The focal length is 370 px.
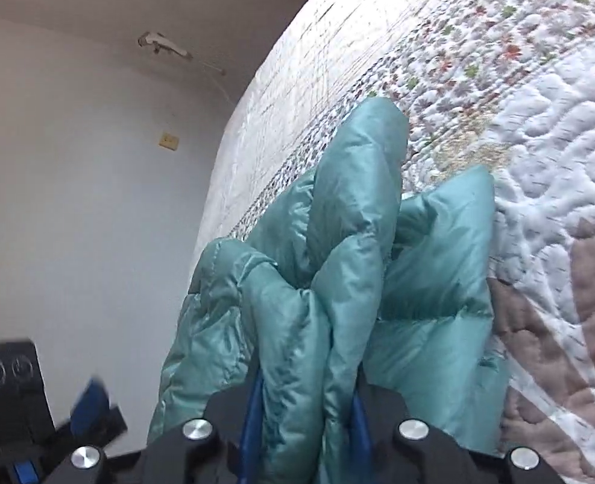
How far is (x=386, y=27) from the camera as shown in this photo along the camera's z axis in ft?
1.23

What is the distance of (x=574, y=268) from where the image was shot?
12.3 centimetres

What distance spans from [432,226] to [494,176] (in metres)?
0.07

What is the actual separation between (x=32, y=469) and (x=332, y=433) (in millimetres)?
231

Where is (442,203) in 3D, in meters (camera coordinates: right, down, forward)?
(0.062, -0.017, 0.150)

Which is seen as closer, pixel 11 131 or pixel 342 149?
pixel 342 149

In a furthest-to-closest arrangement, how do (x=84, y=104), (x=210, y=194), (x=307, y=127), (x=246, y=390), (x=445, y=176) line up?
(x=84, y=104) > (x=210, y=194) > (x=307, y=127) > (x=445, y=176) > (x=246, y=390)

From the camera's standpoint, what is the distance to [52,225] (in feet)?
4.16

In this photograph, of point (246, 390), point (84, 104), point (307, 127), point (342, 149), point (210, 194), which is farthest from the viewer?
point (84, 104)

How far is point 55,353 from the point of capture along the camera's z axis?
1.10 meters

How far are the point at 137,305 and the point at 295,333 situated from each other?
141.2 centimetres

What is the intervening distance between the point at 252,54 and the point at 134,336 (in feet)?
4.71

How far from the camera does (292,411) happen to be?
0.09m

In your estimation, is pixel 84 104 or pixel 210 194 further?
pixel 84 104

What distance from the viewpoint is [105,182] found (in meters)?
1.46

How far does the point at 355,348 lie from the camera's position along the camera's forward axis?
3.91 inches

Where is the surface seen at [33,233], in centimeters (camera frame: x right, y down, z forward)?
(-105.7, -5.7, 121.2)

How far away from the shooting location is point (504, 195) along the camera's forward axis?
0.553 ft

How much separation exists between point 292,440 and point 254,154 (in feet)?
2.23

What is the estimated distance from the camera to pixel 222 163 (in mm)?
1048

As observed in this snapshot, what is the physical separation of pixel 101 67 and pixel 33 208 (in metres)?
0.90

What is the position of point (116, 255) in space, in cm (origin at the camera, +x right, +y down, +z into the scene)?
(-73.4, 4.4, 137.8)

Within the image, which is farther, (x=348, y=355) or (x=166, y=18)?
(x=166, y=18)
